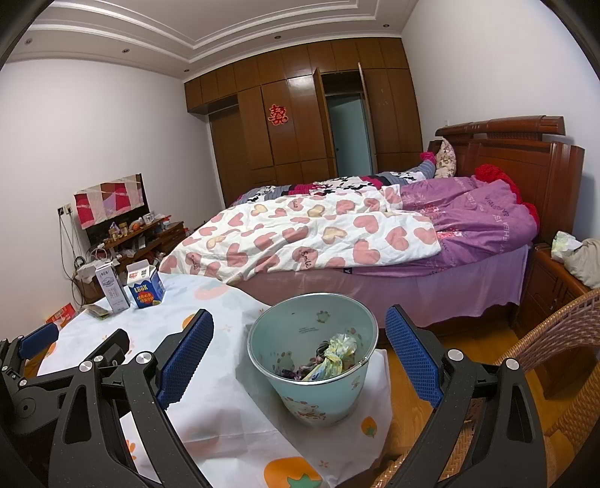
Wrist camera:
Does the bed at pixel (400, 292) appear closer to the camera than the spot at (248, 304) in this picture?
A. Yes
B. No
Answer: B. No
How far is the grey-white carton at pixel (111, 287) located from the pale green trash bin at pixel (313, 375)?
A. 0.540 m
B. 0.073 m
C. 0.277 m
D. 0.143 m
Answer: A. 0.540 m
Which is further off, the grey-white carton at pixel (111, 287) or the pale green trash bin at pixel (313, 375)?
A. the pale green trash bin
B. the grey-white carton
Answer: B. the grey-white carton
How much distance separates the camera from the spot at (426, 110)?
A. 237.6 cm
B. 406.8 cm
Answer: A. 237.6 cm
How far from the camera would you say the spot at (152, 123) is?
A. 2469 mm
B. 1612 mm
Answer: A. 2469 mm
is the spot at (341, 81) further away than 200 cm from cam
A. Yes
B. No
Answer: A. Yes
